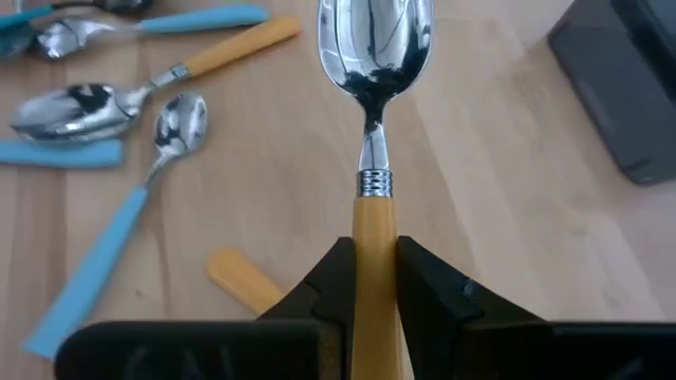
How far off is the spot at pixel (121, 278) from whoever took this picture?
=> 7.0 inches
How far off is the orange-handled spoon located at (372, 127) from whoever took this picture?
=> 4.4 inches
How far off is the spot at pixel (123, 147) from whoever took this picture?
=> 8.0 inches
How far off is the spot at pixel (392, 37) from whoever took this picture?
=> 4.3 inches
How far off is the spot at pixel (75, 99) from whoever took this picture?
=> 7.4 inches
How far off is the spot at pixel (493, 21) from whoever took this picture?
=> 13.0 inches
